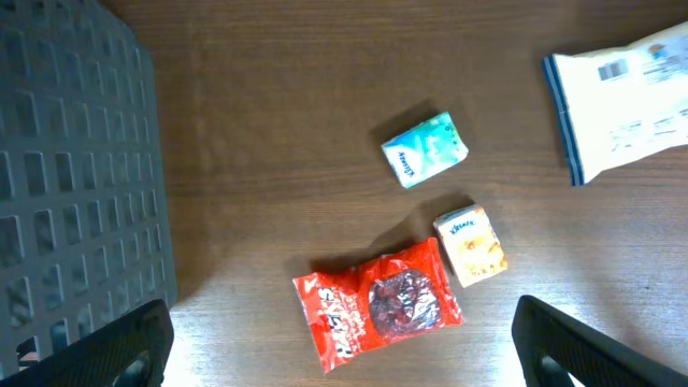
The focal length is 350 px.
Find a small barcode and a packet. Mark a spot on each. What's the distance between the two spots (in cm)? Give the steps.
Small barcode: pixel (613, 70), depth ≈ 34.1 cm
Packet: pixel (630, 97), depth ≈ 34.3 cm
Difference in the image plane ≈ 3.2 cm
Depth difference = 34.3 − 34.1 = 0.2 cm
Straight-line distance = √(difference in the image plane² + depth difference²) = √(3.2² + 0.2²) = 3.2 cm
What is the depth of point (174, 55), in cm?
38.4
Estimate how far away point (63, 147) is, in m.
0.232
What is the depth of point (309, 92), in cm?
38.2
